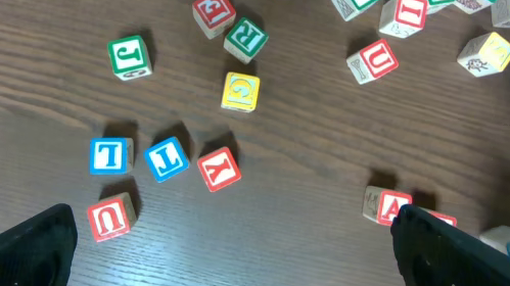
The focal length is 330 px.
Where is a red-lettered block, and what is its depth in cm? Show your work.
Pixel: (219, 168)
Opposite edges: (211, 153), (227, 185)
Size in pixels = sqrt((227 - 211)**2 + (185 - 153)**2) = 36 px
Physical size ~ 3.1 cm
Depth = focal length * physical size / size in pixels = 330 * 3.1 / 36 = 28.4 cm
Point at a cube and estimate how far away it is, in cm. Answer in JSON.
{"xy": [487, 55], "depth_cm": 31.6}
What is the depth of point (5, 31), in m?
0.31
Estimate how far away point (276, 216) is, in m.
0.32
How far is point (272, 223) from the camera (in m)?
0.32
